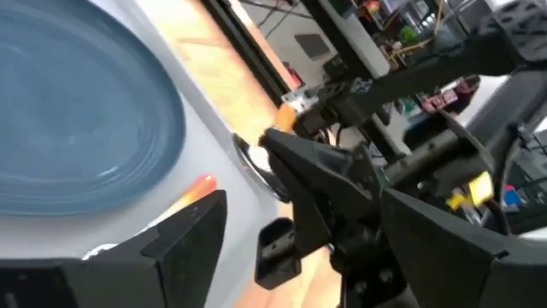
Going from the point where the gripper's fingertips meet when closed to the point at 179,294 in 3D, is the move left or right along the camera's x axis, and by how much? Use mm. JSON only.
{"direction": "left", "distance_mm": 35}

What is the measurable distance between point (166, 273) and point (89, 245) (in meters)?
0.21

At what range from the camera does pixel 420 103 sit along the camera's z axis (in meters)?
3.33

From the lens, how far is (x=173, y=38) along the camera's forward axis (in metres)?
0.44

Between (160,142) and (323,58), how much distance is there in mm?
4096

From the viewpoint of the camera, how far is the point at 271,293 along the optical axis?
1.105 feet

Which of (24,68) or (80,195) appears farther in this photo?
(24,68)

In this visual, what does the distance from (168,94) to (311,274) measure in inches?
12.46

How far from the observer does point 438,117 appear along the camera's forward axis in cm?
18.9

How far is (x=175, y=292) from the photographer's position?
6.9cm

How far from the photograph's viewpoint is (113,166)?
26.7cm

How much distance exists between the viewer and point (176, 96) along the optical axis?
12.96 inches

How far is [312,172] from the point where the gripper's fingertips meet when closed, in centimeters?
6.9

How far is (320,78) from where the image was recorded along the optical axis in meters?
3.60

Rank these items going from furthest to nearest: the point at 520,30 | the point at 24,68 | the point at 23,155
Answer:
the point at 520,30 > the point at 24,68 > the point at 23,155

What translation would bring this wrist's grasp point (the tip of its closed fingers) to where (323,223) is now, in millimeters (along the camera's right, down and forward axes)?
(22, 26, 77)

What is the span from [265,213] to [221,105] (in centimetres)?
18.9

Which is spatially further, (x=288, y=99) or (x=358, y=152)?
(x=288, y=99)

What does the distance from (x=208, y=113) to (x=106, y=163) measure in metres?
0.16

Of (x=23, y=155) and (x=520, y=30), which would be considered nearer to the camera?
(x=23, y=155)

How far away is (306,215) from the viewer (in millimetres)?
189

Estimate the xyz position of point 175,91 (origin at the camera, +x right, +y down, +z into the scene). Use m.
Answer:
(-0.120, -0.079, 0.331)

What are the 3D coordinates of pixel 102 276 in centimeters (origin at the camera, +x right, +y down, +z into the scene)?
(-2.8, 1.9, 4.4)

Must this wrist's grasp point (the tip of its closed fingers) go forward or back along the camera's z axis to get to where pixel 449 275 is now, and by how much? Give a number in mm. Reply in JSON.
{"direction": "back", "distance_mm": 42}

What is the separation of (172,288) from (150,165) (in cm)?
24.1

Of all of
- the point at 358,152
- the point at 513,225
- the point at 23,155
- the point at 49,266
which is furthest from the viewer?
the point at 513,225

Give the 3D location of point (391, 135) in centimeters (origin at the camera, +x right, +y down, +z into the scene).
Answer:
(39.9, -7.3, 95.0)
